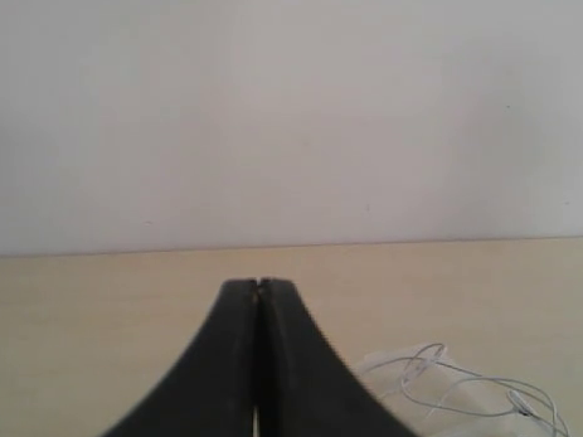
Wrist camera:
Q: Depth order question: does point (416, 246) come after point (558, 374) going away from the camera? Reply YES or NO.
A: YES
Q: Please give distance of point (456, 140) from point (380, 349).
A: 287 mm
Q: What's the depth to point (456, 140)?
A: 718 mm
Q: Point (253, 82) — depth?
A: 648 mm
